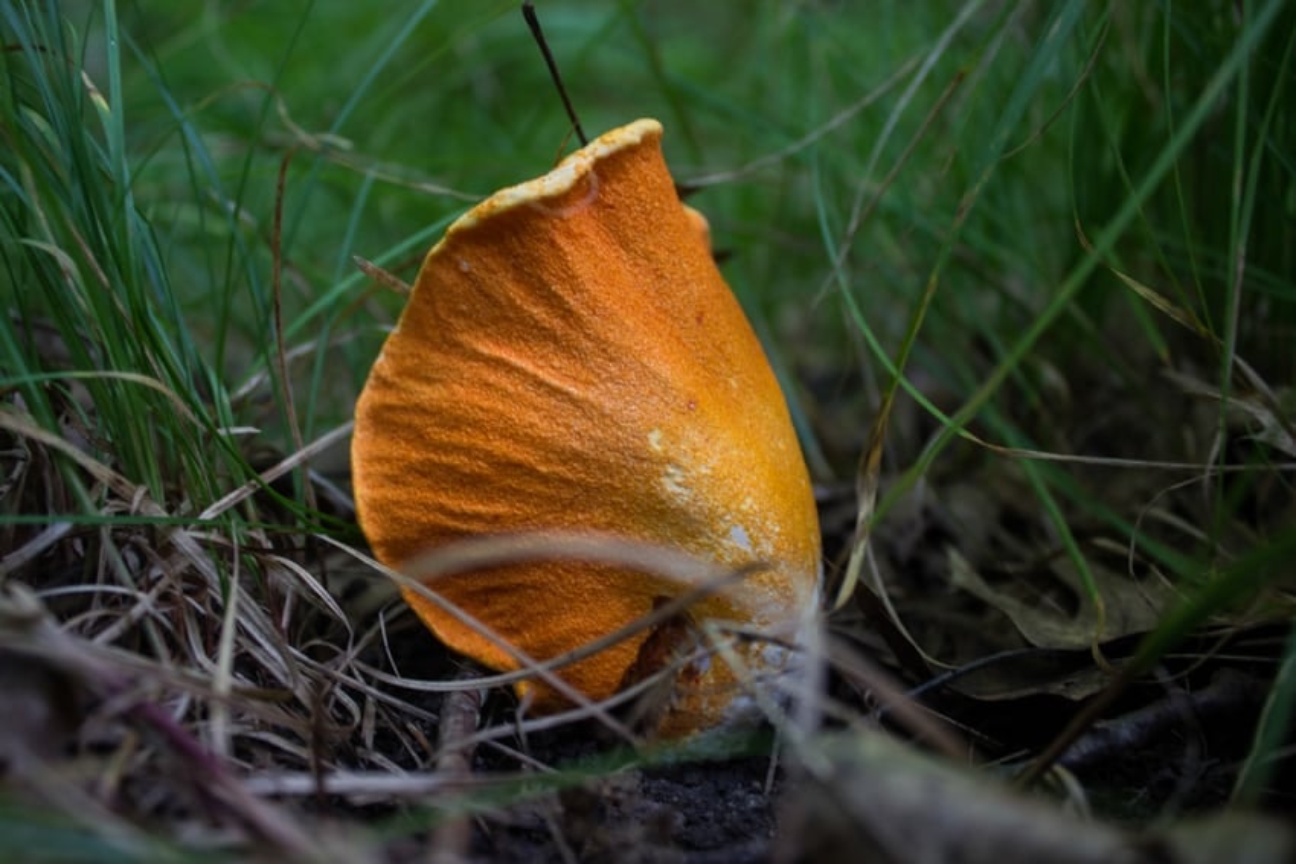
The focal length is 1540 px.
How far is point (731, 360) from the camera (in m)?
0.309
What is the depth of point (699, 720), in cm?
29.9
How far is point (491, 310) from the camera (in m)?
0.293
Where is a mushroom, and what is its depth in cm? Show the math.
Pixel: (590, 432)
Edges: (513, 189), (686, 733)
Apparent size = √((686 - 513)² + (733 - 189)²) = 571 px
True size ≈ 11.0 cm
Distance from the camera = focal length × true size / apparent size = 1540 × 11.0 / 571 = 29.7 cm
